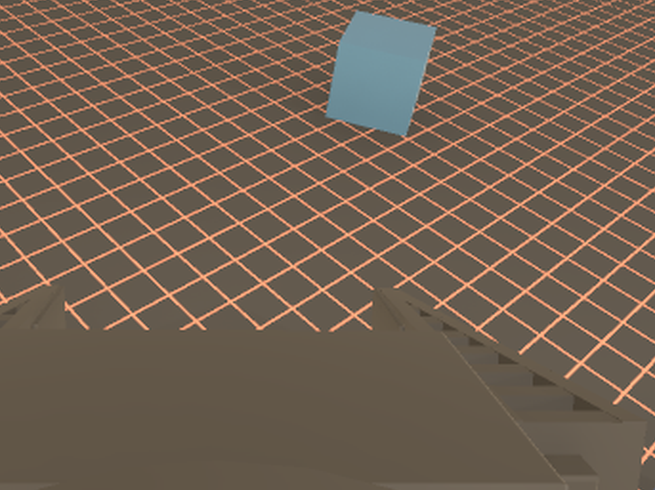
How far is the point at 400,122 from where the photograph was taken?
262mm

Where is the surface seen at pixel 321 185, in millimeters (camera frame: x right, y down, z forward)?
(-2, -19, 235)

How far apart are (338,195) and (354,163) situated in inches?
0.80

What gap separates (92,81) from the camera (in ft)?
0.863

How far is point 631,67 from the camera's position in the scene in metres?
0.338

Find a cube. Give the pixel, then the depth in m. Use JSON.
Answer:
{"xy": [379, 71], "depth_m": 0.252}

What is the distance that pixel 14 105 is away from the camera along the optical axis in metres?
0.243

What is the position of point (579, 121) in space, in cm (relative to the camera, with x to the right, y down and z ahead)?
(9.7, -4.9, 29.3)

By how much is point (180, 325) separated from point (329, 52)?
170 mm

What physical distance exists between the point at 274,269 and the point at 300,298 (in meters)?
0.013

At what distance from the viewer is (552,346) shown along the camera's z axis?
19.7 cm

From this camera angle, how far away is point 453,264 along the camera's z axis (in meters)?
0.216

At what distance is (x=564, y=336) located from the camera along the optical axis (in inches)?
7.90

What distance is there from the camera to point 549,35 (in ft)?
1.163
